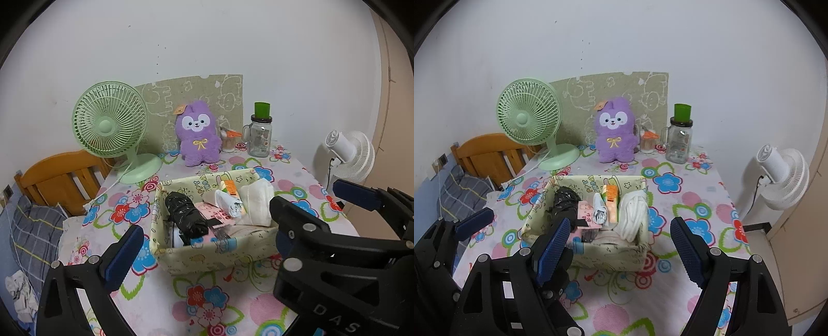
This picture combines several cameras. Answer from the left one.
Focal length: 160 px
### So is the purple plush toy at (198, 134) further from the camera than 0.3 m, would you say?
Yes.

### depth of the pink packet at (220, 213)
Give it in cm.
26.1

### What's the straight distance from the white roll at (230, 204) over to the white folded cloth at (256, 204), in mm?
42

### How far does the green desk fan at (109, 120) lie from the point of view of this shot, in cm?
31.0

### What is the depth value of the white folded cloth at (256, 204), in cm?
23.5

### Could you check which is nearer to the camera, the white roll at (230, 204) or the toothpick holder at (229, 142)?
white roll

